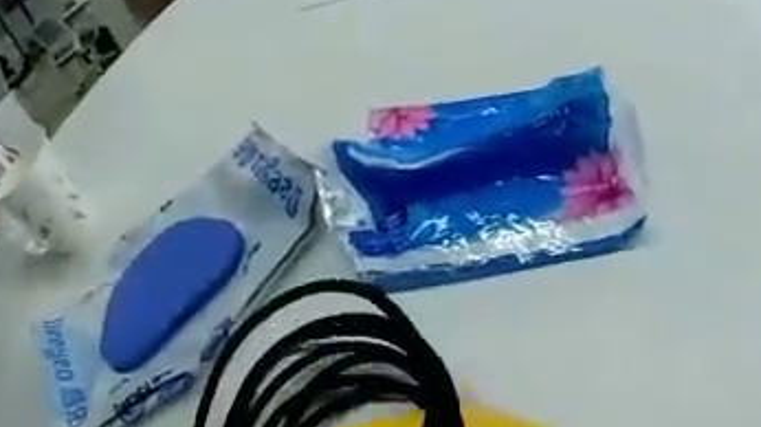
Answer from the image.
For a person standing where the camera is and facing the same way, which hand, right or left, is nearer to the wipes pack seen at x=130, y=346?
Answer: left
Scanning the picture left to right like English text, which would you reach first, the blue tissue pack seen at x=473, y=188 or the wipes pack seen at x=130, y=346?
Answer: the wipes pack
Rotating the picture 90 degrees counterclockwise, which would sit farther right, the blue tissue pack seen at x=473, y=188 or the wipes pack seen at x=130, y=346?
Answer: the wipes pack
